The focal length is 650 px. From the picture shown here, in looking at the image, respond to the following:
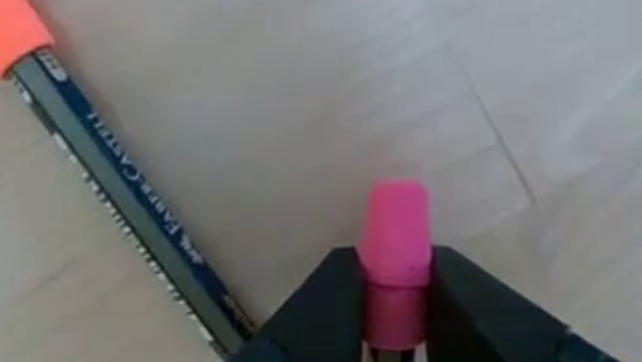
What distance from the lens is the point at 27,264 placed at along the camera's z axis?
0.109 m

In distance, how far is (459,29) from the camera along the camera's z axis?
0.107 meters

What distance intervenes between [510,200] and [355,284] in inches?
1.46

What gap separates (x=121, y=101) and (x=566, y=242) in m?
0.078

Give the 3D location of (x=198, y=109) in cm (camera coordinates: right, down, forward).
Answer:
(-2.0, -1.2, 10.7)

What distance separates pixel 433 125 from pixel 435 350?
1.44 inches

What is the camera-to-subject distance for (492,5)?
106 mm

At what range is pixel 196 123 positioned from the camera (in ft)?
0.351

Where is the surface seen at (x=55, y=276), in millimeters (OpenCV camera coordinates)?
(-44, 16, 109)

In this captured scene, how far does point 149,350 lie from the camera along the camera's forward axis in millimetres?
112

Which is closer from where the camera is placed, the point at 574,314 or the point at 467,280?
the point at 467,280

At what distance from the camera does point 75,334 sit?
0.111m

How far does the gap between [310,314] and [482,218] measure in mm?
45

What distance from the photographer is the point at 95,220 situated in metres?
0.109

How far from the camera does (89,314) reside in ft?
0.363

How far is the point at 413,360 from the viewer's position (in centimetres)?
10.1

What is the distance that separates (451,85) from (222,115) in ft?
0.125

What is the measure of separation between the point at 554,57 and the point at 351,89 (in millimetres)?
34

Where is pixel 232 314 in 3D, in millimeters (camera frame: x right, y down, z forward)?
(-14, 22, 108)
